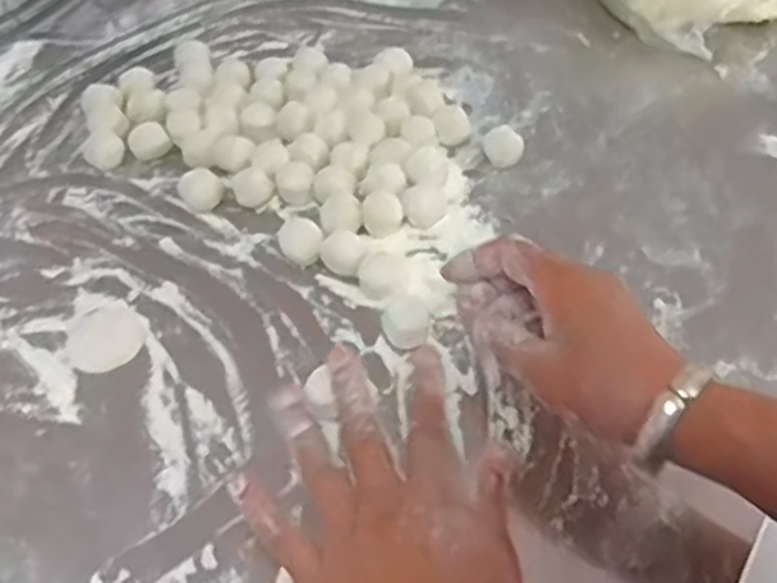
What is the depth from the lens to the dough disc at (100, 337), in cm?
48.0
